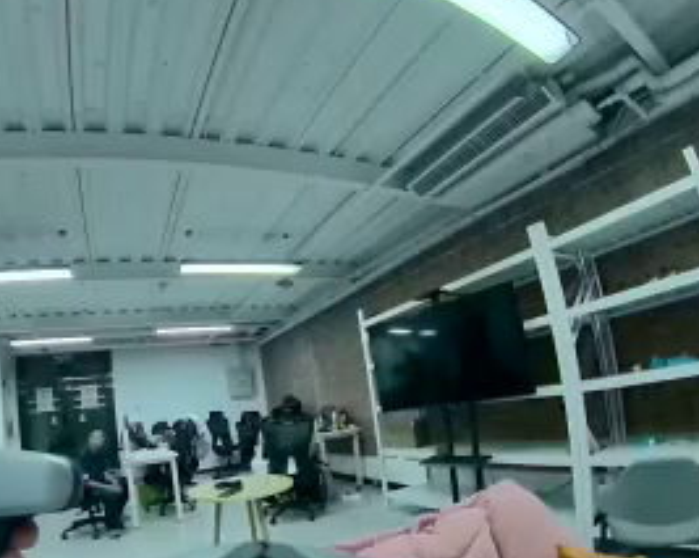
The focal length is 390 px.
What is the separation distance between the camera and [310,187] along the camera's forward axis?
10.528ft

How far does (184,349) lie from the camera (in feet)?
17.435

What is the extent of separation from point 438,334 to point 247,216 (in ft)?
6.289

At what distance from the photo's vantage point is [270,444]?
354.0 centimetres

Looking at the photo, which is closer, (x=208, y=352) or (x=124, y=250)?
(x=124, y=250)

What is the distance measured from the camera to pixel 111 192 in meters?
2.598

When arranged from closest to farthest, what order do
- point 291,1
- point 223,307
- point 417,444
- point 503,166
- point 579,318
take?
point 291,1
point 579,318
point 503,166
point 417,444
point 223,307

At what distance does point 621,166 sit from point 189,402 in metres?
5.421

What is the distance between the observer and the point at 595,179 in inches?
105.22

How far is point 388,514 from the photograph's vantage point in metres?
3.132

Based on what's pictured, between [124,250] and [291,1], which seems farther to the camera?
[124,250]

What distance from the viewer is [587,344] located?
100.54 inches

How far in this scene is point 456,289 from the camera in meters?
2.853

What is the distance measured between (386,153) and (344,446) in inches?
139.07

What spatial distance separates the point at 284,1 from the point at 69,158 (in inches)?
54.55

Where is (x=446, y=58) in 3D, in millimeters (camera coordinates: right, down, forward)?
(567, -1242, 2185)

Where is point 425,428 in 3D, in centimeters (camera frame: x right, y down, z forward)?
(70.9, 130.5, 337.2)
